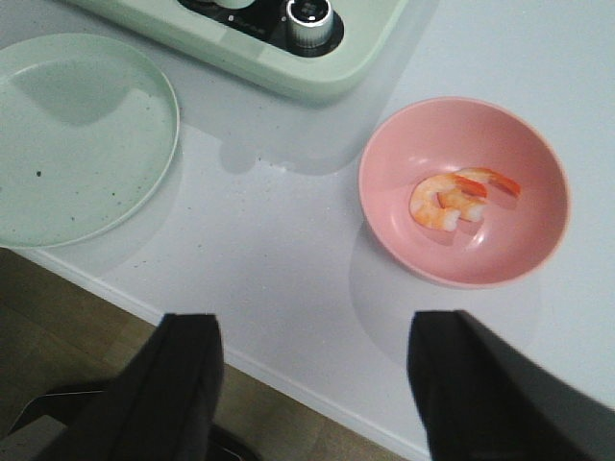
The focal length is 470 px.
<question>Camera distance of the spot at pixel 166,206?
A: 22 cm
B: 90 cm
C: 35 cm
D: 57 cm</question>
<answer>C</answer>
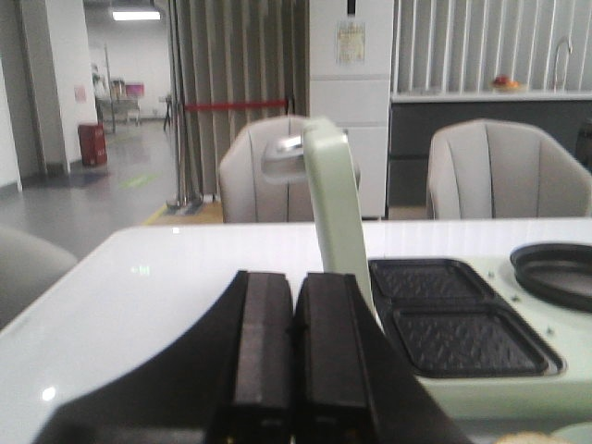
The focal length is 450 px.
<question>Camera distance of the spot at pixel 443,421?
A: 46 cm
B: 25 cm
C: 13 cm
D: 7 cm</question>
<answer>D</answer>
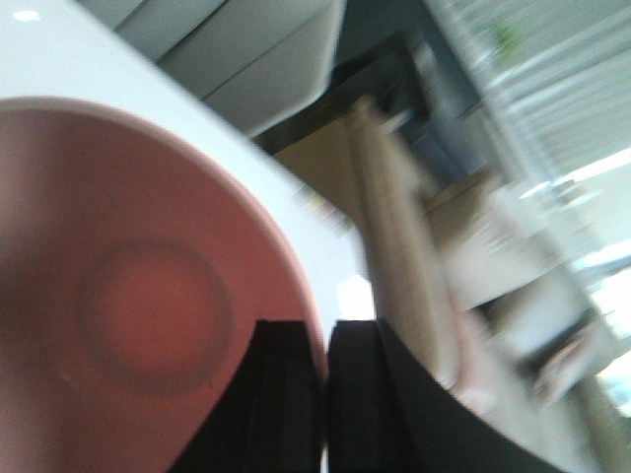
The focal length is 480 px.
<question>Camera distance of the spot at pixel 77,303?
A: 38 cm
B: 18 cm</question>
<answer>B</answer>
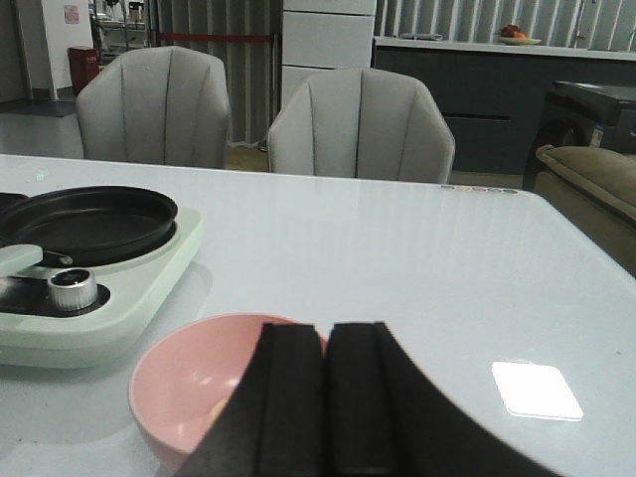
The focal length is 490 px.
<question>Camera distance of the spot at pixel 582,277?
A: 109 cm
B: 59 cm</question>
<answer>B</answer>
